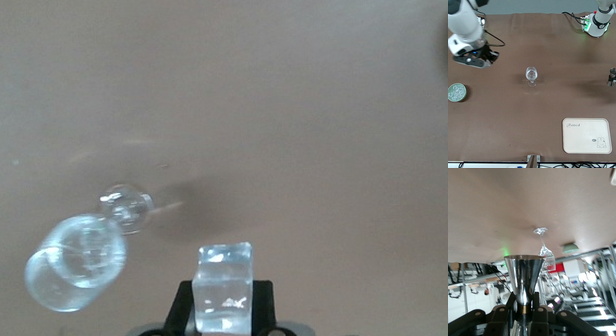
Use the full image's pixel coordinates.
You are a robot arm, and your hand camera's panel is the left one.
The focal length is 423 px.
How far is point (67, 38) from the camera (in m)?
0.524
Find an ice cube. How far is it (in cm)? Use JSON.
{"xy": [224, 287], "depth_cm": 14.6}
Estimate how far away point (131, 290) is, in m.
0.584
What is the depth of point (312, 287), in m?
0.585
